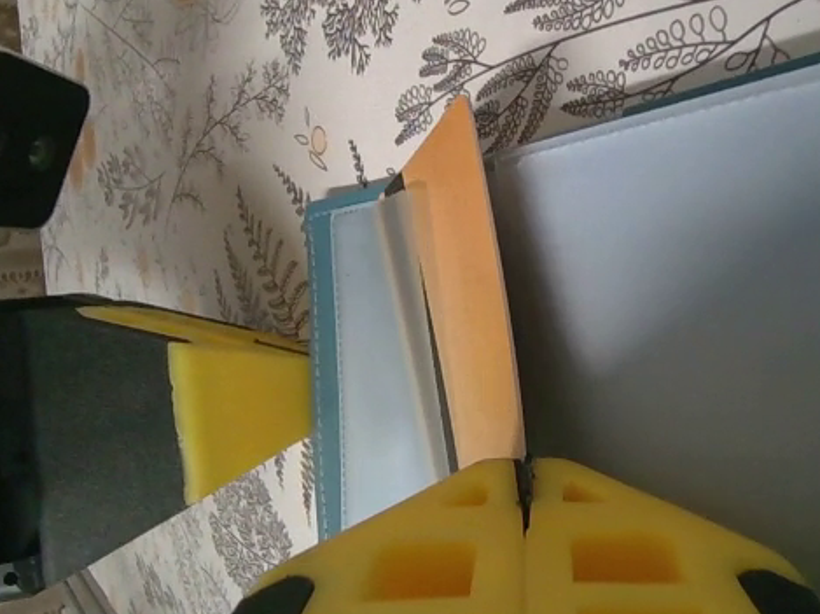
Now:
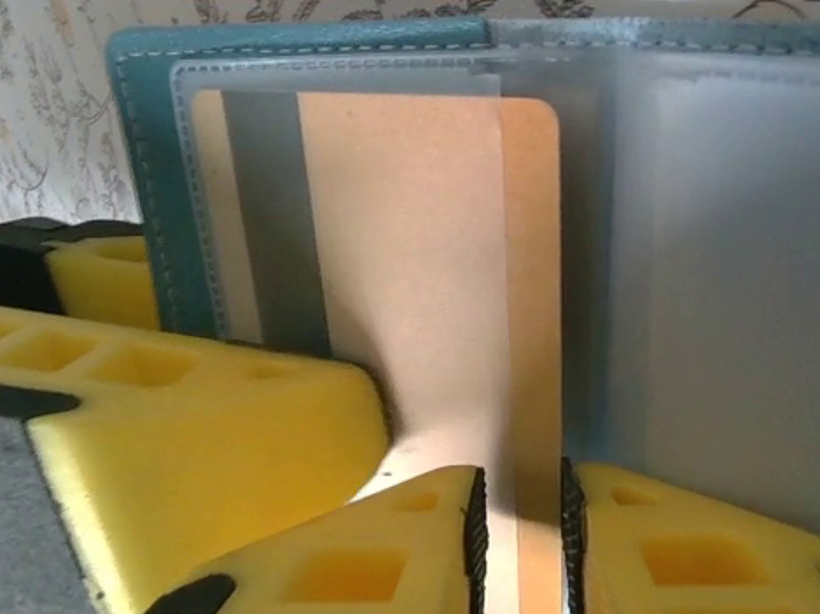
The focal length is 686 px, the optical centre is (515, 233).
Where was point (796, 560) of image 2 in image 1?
on the gripper
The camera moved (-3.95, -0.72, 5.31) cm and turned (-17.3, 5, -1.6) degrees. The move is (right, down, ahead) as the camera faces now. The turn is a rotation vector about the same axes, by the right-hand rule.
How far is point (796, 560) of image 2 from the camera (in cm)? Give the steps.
In image 1: it moves with the camera, so can't triangulate
Depth ~ 6.3 cm
